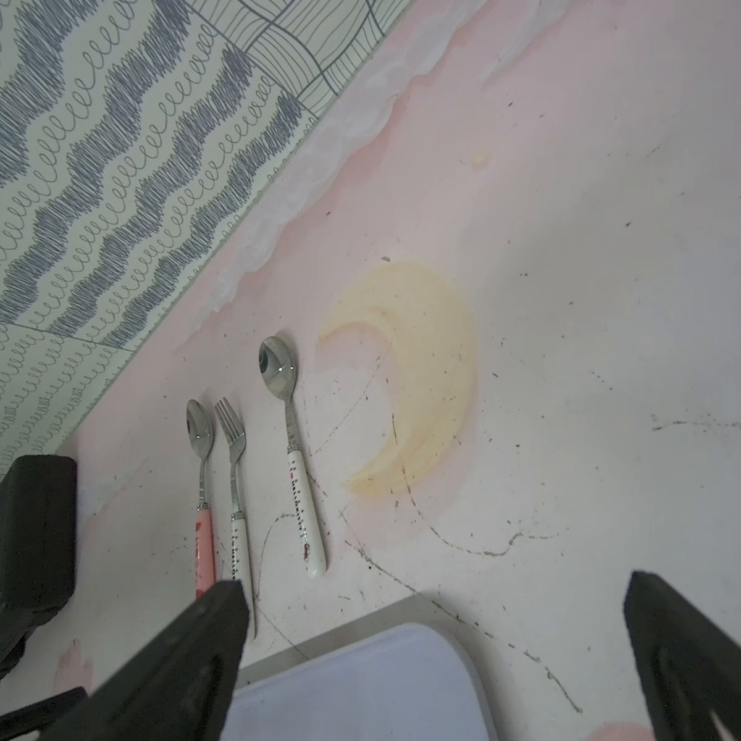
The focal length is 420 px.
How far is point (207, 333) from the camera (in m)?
0.45
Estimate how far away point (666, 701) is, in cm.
8.1
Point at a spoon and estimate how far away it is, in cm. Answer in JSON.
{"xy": [278, 366], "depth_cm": 33.2}
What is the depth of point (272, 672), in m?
0.28
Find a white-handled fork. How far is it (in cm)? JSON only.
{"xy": [236, 438], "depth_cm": 36.7}
